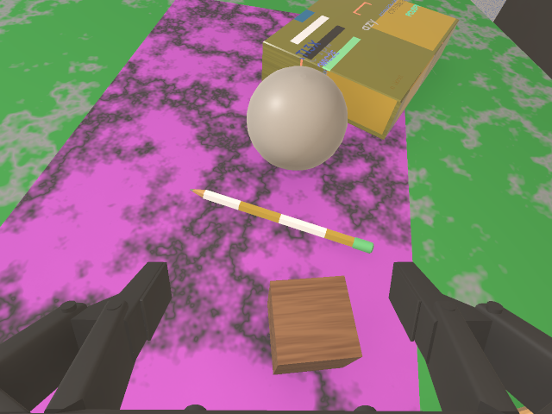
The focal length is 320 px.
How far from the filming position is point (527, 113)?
30.4 cm

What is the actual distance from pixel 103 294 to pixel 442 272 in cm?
20.9

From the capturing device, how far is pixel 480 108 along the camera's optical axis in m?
0.30

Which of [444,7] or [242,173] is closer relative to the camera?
[242,173]

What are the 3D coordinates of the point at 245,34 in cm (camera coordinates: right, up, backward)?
(-3.3, 18.7, -34.8)

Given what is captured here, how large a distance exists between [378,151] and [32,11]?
39.2 centimetres

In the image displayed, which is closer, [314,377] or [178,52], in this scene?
[314,377]

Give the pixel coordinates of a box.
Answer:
(364, 53)

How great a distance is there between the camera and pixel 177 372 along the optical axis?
0.17m

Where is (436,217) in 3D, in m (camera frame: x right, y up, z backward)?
(0.116, -0.008, -0.232)

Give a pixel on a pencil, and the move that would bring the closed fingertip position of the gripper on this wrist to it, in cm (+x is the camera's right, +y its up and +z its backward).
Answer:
(286, 220), offset (0.6, 2.3, -7.5)

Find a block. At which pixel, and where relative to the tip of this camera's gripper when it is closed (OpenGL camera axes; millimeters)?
(311, 325), offset (15, -23, -9)

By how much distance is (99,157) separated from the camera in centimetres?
24.3

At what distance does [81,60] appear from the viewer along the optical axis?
306 mm

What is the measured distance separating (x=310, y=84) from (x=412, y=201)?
4.52 inches

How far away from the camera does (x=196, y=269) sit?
0.653 ft

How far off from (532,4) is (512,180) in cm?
48.9

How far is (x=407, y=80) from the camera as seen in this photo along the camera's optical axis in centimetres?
25.3

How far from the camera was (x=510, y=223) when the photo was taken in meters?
0.23

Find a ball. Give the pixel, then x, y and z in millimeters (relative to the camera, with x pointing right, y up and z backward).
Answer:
(297,118), at (13, 53, -193)

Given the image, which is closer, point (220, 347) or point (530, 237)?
point (220, 347)
